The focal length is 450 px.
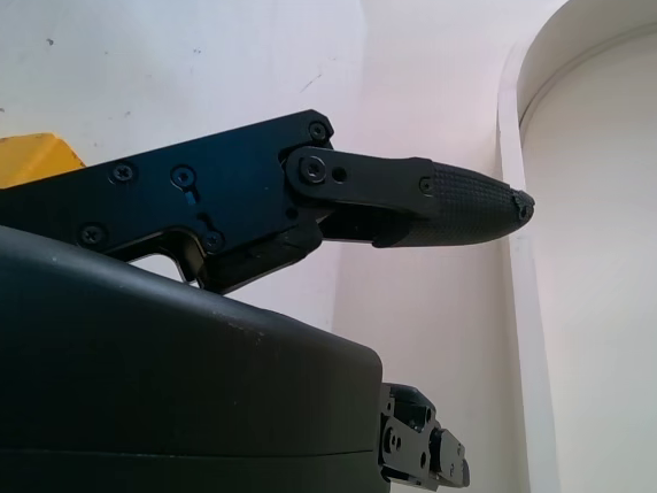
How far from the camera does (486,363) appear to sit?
56.3 centimetres

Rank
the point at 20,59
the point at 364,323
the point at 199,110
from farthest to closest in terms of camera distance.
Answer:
the point at 364,323 > the point at 199,110 > the point at 20,59

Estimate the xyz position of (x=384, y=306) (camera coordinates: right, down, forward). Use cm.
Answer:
(7.9, 8.4, 63.7)

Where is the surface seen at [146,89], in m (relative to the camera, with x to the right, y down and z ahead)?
(-0.115, -0.100, 0.288)

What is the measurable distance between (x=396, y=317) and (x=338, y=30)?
0.46m

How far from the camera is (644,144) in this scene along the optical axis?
62.8 centimetres

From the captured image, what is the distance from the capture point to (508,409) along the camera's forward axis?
53.5 cm

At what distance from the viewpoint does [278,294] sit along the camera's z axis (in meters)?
0.48

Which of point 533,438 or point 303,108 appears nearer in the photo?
point 533,438

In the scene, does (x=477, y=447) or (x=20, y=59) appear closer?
(x=20, y=59)

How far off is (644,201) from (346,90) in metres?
0.48

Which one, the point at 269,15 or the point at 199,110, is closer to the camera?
the point at 199,110

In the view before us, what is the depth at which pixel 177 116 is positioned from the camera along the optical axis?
31.9cm

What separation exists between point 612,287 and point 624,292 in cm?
1.4

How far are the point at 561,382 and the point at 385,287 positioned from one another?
0.827 ft

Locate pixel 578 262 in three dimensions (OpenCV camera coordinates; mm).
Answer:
(334, 21, 588)

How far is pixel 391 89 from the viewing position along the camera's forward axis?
852mm

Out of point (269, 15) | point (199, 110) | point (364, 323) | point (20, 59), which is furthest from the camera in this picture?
point (364, 323)

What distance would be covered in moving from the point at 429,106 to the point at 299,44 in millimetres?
333

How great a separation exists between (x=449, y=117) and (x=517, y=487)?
0.57m

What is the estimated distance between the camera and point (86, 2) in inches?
9.56

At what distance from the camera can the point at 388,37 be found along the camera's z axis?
3.008ft

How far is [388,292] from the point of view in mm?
643
